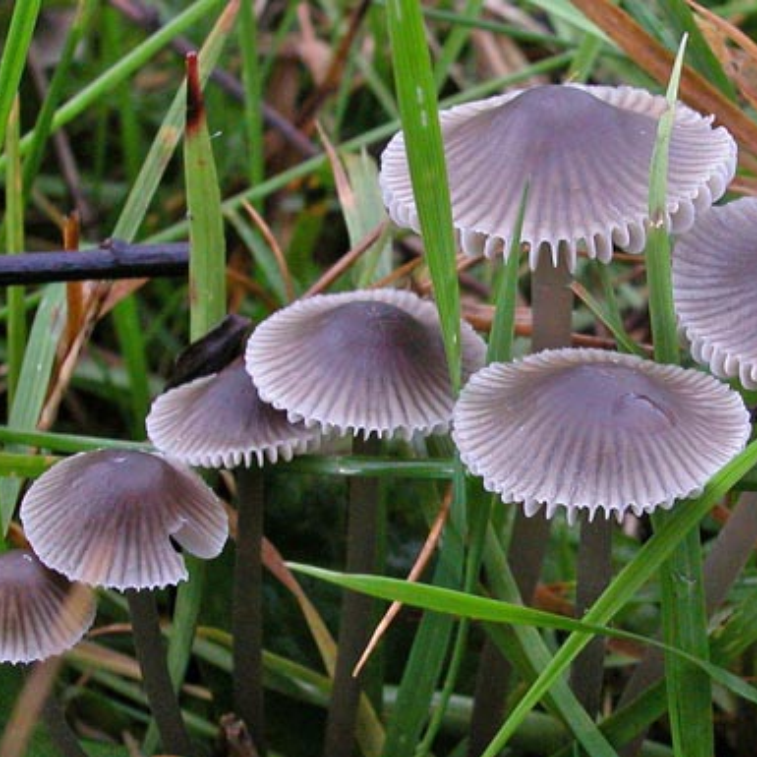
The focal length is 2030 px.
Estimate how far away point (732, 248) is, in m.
0.124
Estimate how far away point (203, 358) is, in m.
0.139
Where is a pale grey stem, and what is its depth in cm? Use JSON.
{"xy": [525, 525], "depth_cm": 13.6}
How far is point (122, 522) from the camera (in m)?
0.124
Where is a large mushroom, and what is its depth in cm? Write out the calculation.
Location: (563, 219)
Opposite edges: (474, 750), (581, 89)
Size in pixels = √((581 - 474)² + (750 - 89)²) = 670 px
Actual size ≈ 4.0 cm
Distance from the camera = focal length × actual size / size in pixels = 2030 × 4.0 / 670 = 12.1 cm
